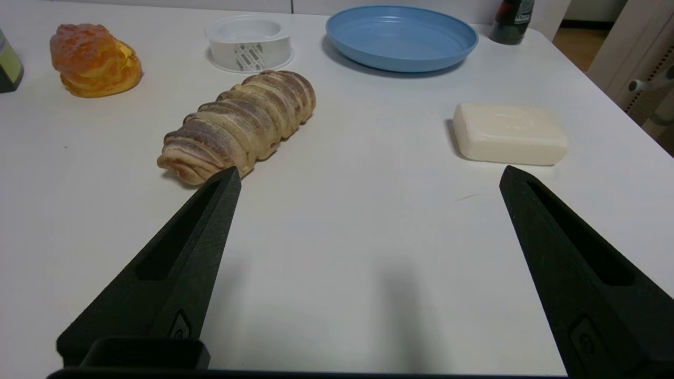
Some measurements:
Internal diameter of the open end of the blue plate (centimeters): 18.4 cm
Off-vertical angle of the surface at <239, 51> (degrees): 9°
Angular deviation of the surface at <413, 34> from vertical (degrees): 81°
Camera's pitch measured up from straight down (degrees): 46°
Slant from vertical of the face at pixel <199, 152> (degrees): 55°
